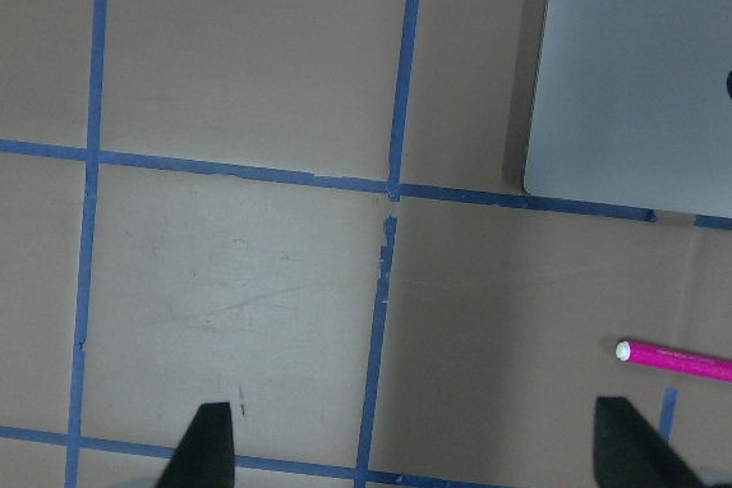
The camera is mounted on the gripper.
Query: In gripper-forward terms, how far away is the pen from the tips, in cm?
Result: ~29.8 centimeters
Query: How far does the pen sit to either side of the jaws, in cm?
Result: right by 21.6 centimeters
